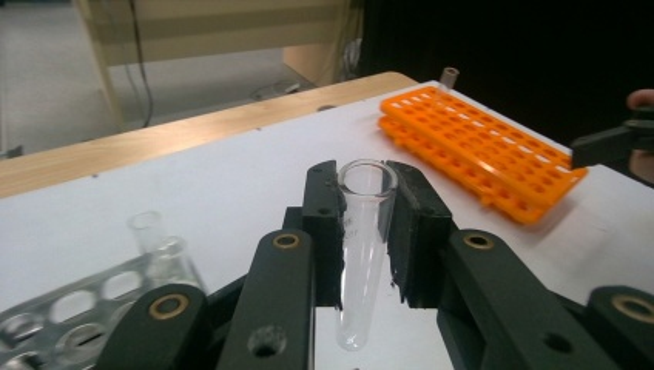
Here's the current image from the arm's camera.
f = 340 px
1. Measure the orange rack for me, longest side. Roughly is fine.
around 238 mm
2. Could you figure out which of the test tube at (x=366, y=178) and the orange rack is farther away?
the orange rack
